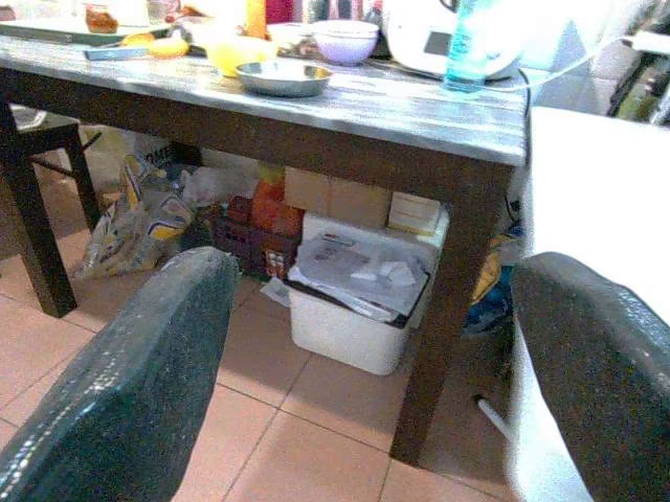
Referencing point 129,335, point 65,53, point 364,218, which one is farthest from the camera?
point 364,218

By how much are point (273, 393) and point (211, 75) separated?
740 millimetres

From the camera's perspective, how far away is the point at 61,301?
1.18m

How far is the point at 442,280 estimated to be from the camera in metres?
0.67

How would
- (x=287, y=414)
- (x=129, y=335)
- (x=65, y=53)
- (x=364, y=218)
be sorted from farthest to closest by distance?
(x=364, y=218), (x=287, y=414), (x=65, y=53), (x=129, y=335)

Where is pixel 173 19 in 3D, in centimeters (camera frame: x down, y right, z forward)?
(-64.2, -46.6, 120.3)

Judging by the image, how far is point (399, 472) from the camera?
0.91m

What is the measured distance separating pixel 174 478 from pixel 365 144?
0.56m

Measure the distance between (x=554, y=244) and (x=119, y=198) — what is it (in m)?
1.34

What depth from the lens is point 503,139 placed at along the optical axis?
0.55m

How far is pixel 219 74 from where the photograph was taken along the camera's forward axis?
745 mm

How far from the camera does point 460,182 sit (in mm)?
573

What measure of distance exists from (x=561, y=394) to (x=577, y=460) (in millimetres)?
11

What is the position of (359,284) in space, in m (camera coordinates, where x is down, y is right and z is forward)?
(0.097, 0.055, 1.018)

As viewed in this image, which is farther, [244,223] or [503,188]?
[244,223]

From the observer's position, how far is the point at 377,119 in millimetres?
579

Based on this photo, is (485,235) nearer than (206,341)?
No

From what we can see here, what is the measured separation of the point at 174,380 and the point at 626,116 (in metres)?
1.05

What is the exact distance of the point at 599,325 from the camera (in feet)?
0.23

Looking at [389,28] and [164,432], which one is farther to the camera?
[389,28]

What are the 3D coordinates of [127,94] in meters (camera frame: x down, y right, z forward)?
(-0.253, -0.353, 0.711)

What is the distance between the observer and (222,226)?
1.37 meters

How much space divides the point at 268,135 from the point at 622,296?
0.62m
